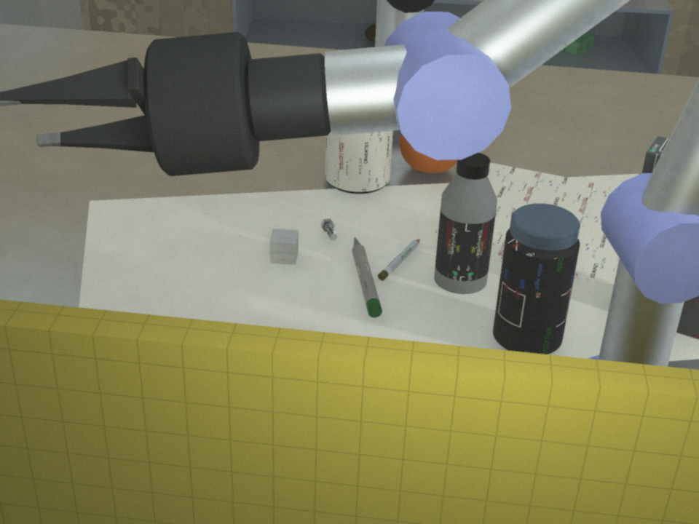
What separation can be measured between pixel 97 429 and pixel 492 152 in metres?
0.82

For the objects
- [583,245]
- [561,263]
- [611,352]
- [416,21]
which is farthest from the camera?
[583,245]

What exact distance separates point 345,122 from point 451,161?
0.56m

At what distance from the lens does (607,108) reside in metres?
1.36

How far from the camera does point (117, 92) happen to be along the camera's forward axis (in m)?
0.59

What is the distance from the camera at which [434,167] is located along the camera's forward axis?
1156 millimetres

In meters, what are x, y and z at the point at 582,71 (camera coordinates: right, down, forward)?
(0.336, -0.274, 1.466)

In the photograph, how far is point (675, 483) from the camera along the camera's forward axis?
474mm

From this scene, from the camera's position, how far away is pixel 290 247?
39.28 inches

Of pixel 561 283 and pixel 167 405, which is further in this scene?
pixel 561 283

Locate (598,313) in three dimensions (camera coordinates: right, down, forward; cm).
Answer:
(23.3, 4.8, 95.6)

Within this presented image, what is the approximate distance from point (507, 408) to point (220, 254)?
1.964 ft

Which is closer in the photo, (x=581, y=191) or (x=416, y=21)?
(x=416, y=21)

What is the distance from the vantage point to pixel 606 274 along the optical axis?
101.4 cm

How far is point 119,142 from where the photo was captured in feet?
2.18

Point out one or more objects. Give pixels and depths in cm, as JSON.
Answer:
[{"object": "jar", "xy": [536, 279], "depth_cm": 84.5}, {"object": "bolt", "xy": [329, 228], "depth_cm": 105.1}]

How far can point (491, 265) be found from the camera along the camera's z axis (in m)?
1.02

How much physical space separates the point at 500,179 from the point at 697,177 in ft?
1.62
